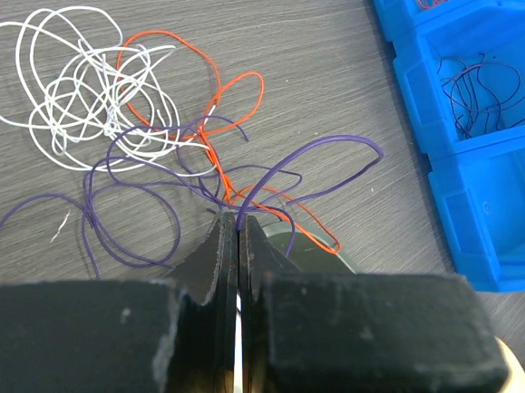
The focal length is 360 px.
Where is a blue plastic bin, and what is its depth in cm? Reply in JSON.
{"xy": [482, 186], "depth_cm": 48.0}
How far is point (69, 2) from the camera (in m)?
0.297
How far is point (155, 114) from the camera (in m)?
0.308
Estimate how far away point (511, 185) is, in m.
0.511
